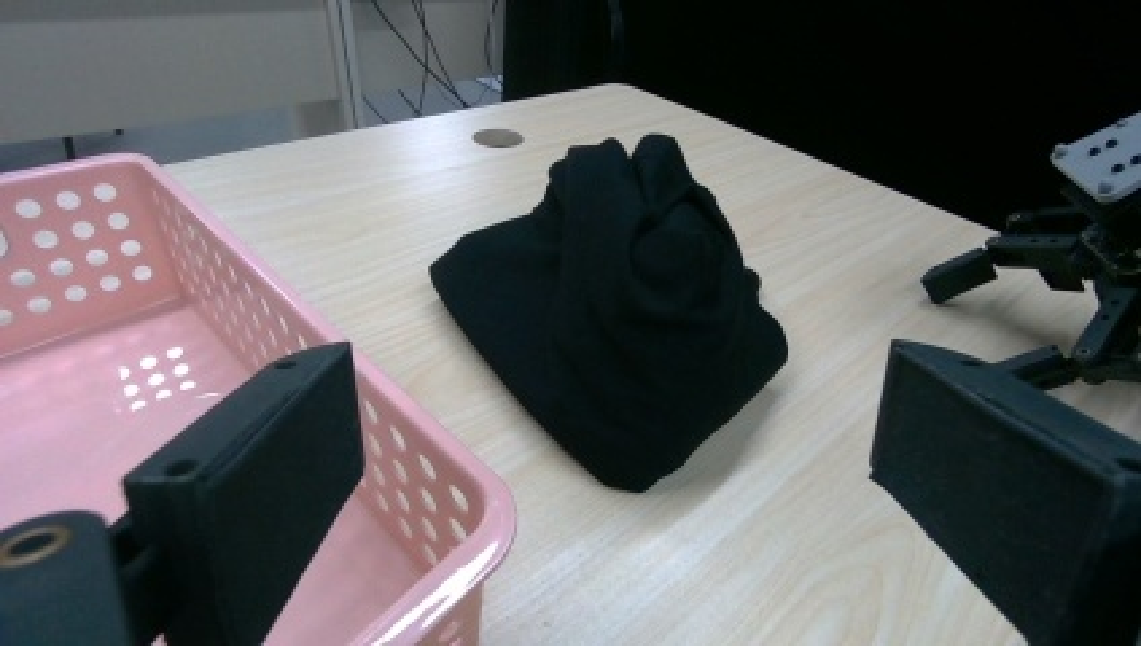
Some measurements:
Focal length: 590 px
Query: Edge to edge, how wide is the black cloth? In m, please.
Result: ~0.124 m.
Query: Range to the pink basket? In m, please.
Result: ~0.319 m.
